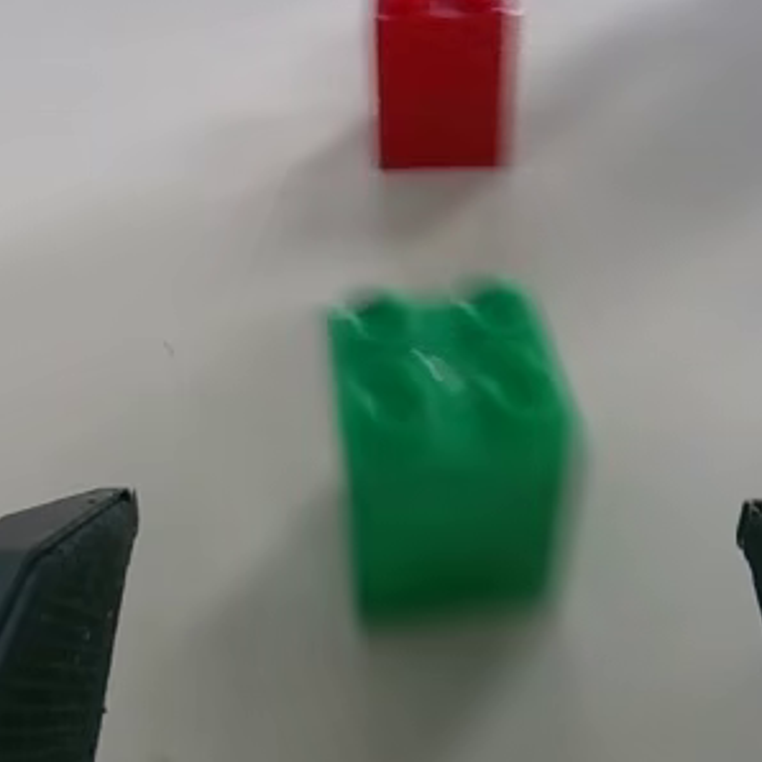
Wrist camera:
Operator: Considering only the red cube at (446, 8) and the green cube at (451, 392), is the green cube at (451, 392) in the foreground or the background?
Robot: the foreground
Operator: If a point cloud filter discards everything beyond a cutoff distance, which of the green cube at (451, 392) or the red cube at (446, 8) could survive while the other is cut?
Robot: the green cube
